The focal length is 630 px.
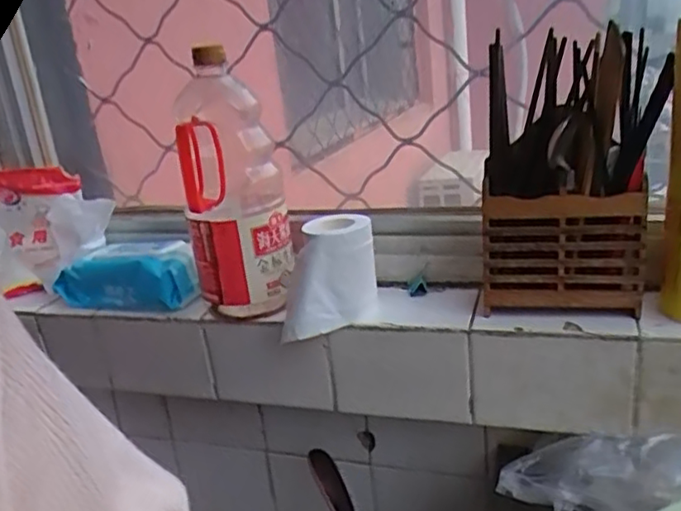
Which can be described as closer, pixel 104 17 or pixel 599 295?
pixel 599 295

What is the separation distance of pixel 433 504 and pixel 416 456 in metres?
0.072

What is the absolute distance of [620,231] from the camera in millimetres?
580

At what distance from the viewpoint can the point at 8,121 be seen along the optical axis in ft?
2.784

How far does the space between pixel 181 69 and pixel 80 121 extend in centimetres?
21.7

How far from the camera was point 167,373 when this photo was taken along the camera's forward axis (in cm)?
78.8

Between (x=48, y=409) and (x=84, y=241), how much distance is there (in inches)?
25.44

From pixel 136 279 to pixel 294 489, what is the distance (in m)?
0.382

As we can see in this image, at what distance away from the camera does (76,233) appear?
2.763 feet

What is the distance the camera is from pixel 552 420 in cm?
61.6

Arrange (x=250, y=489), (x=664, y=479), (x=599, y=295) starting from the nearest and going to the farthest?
(x=664, y=479), (x=599, y=295), (x=250, y=489)

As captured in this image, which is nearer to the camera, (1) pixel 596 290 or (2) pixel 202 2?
(1) pixel 596 290

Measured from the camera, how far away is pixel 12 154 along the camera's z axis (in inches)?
33.77

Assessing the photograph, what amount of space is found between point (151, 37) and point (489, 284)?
58.0cm

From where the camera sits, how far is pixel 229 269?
2.203 ft

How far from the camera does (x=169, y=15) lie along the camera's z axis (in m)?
0.850

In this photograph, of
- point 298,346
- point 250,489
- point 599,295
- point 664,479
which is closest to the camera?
point 664,479

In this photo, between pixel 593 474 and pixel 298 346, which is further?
pixel 298 346

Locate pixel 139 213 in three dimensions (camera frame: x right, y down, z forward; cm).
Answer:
(-26.9, -5.6, 84.9)

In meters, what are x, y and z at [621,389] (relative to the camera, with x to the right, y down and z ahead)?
(0.264, 0.126, 0.596)

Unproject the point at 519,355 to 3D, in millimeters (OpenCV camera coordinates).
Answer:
(173, 96, 613)

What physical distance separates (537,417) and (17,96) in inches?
30.02

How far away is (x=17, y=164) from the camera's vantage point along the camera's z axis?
0.862 meters
